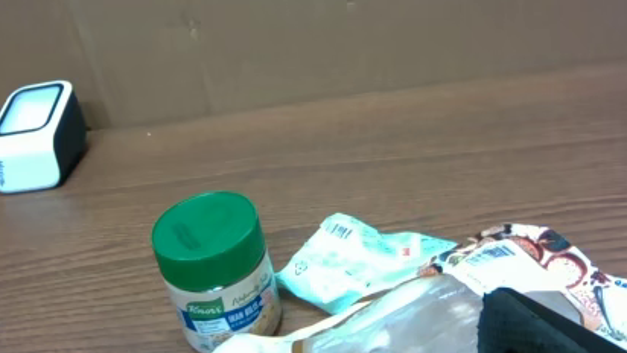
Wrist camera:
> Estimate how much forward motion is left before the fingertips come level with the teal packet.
0.192 m
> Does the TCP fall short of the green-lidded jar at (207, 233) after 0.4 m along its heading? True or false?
false
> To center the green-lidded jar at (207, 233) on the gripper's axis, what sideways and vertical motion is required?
left by 0.023 m; down by 0.101 m
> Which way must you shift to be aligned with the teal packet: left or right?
right
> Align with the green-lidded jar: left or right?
left
